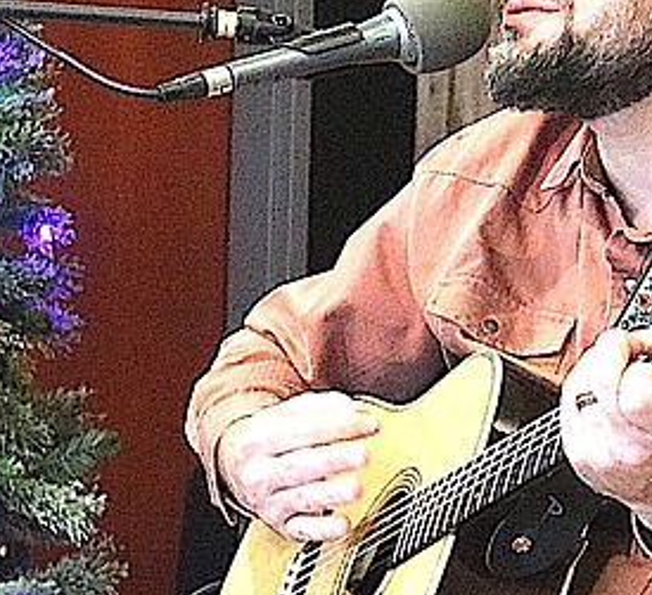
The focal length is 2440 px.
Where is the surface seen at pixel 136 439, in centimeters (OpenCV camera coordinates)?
(-33, 25, 426)

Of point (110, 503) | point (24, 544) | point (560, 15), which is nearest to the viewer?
point (560, 15)

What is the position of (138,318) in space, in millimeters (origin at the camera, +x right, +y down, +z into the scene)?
(-325, 37, 4276)

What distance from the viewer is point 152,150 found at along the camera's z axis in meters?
4.32

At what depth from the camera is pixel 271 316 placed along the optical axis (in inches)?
101

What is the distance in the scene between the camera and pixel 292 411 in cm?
232

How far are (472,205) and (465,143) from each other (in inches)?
4.3

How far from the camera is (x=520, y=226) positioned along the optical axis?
235 cm

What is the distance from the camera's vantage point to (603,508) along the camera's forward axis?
2021 millimetres

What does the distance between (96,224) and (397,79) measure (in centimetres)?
65

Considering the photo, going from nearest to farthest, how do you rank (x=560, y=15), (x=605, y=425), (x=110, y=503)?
(x=605, y=425)
(x=560, y=15)
(x=110, y=503)

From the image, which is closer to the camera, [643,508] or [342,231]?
[643,508]

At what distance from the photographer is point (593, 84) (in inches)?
87.9

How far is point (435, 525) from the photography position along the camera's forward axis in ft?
6.80

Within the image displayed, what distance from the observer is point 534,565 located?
2032 mm

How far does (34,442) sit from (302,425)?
34.6 inches

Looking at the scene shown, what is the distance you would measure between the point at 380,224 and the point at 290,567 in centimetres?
38

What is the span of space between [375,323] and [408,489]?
0.36 m

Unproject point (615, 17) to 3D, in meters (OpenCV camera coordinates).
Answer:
(0.27, -0.26, 2.23)

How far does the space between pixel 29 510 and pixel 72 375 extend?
1123 mm

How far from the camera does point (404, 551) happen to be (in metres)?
2.12

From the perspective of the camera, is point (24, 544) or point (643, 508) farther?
point (24, 544)

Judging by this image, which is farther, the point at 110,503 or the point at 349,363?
the point at 110,503
